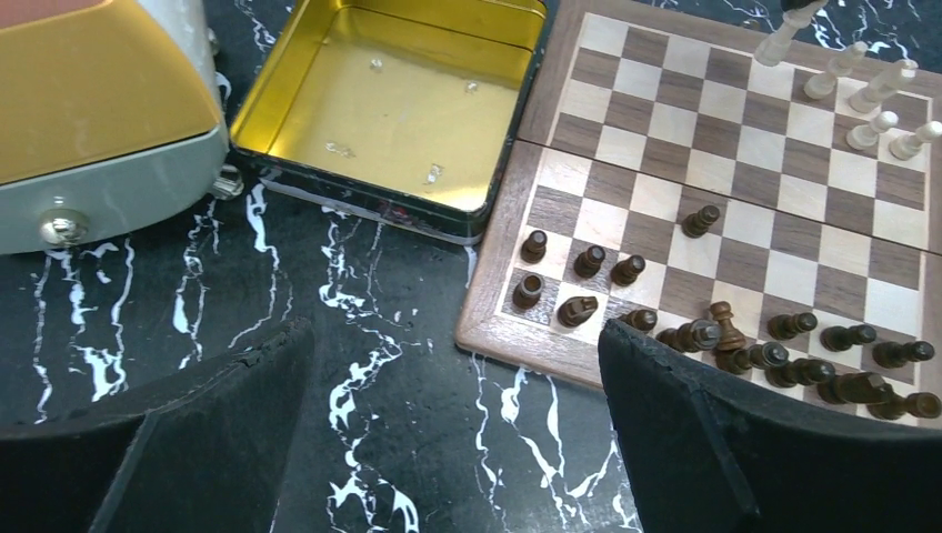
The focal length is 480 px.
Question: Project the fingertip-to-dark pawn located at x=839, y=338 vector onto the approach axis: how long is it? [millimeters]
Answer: 65 mm

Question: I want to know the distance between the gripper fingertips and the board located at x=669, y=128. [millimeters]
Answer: 258 mm

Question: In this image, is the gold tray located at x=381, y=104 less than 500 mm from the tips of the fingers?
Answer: Yes

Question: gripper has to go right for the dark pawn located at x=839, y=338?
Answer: Yes

